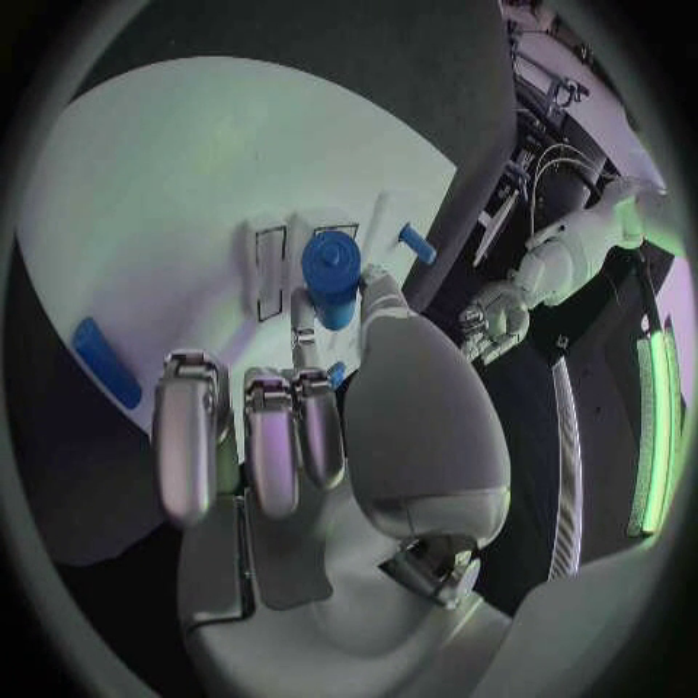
[request] Work out how far the small blue peg located at (418, 240) is from the slotted block located at (271, 266). I need it in centimetres.
[reply] 15.5 cm
[request] The spot at (261, 262) is how far from the spot at (479, 202), in centimetres?
[reply] 55.5 cm
[request] distance the spot at (303, 131) and the spot at (256, 149)
I need it in centimetres.
[reply] 2.7 cm
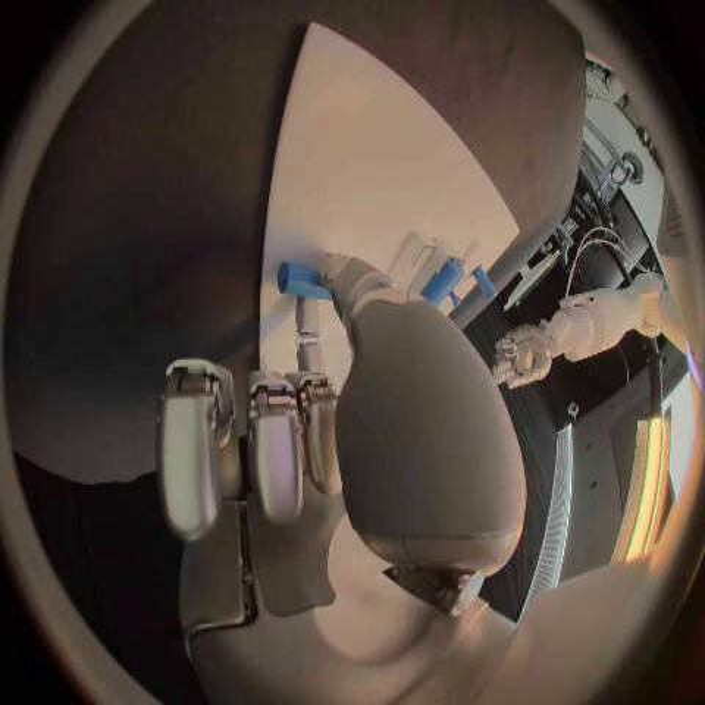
[request] Work out how far the board located at (367, 176) is from the spot at (171, 295). I need it in centimetres.
[reply] 12.0 cm
[request] The spot at (367, 240) is how far from the spot at (388, 181), in centimetres?
[reply] 3.6 cm
[request] distance the spot at (187, 325) and the spot at (290, 325)
I need it in centimetres.
[reply] 7.8 cm
